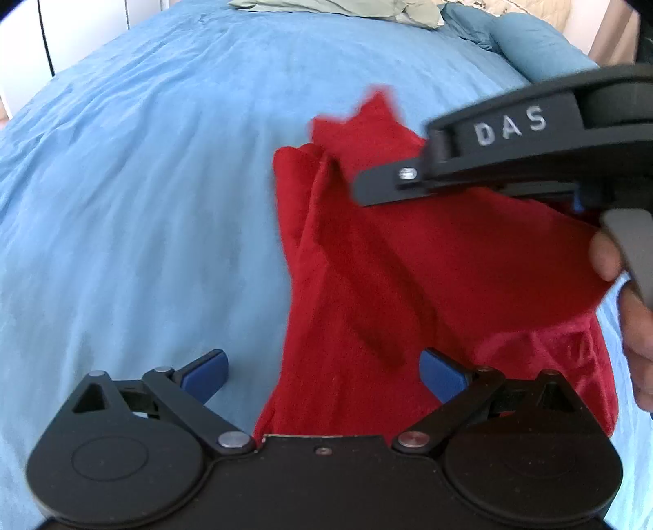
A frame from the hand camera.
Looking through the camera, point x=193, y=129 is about 24.0cm away.
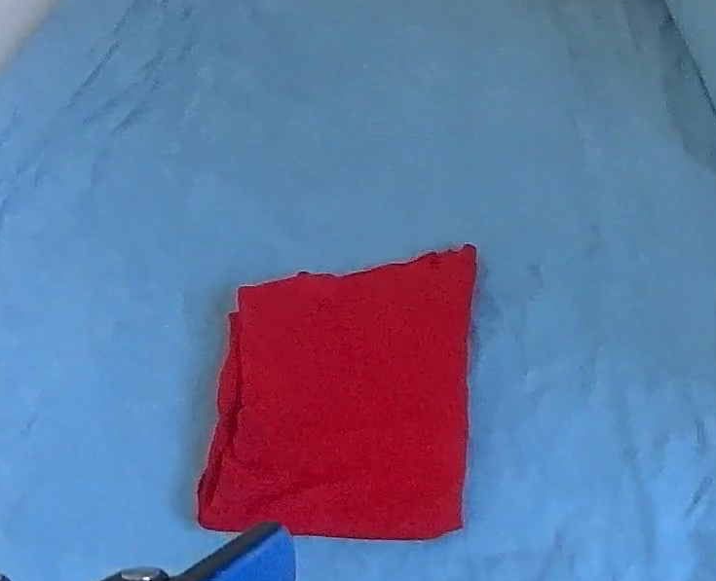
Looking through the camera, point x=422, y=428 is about 64.9cm away.
